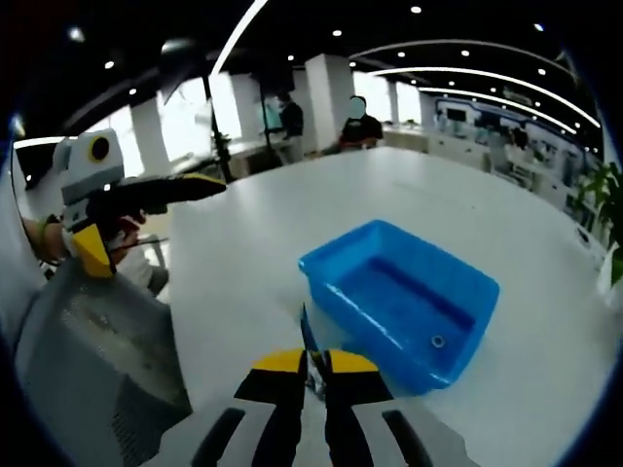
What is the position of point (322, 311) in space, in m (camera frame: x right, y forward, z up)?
(0.010, 0.210, -0.065)

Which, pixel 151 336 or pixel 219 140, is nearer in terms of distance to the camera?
pixel 151 336

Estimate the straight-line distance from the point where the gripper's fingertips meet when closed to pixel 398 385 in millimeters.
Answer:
84

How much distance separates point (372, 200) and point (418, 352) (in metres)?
0.34

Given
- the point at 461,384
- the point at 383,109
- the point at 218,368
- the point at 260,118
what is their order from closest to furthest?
the point at 461,384, the point at 218,368, the point at 260,118, the point at 383,109

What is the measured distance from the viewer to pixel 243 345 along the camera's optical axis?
181 millimetres

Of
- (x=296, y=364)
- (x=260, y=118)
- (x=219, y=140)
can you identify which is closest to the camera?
(x=296, y=364)

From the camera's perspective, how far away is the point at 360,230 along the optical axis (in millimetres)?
234

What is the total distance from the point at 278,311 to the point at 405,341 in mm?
134

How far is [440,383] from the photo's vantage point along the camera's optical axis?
0.290ft

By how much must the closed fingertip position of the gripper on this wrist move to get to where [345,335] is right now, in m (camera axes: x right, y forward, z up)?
(0.026, 0.057, -0.019)

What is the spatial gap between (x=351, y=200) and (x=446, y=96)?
267.01 inches

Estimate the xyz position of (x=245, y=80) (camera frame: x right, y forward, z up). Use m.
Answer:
(-1.357, 2.918, 3.401)

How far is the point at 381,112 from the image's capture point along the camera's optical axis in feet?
14.42

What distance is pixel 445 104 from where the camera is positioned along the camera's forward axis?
159.46 inches

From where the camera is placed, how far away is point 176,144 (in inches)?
113.55

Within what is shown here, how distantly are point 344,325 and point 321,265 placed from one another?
0.07 metres

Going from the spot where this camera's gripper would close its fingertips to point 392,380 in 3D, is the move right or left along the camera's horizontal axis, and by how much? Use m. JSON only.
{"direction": "right", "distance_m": 0.062}

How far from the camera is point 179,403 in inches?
5.43

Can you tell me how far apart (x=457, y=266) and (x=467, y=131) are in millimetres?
5694

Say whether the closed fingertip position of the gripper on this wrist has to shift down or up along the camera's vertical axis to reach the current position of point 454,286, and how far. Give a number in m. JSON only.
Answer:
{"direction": "up", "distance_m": 0.023}

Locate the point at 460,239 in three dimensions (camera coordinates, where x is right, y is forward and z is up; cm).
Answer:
(24.6, 28.1, 1.7)

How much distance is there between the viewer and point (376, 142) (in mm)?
2039

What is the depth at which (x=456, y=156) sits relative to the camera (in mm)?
1875

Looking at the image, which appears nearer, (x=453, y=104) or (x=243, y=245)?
(x=243, y=245)

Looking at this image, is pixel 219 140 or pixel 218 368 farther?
pixel 219 140

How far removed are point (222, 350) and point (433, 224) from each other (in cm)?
37.4
